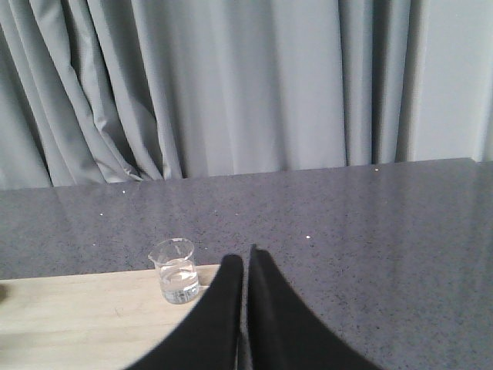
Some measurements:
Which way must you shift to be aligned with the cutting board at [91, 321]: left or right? left
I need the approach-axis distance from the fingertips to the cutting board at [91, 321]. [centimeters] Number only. 24.8
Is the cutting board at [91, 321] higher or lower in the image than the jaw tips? lower
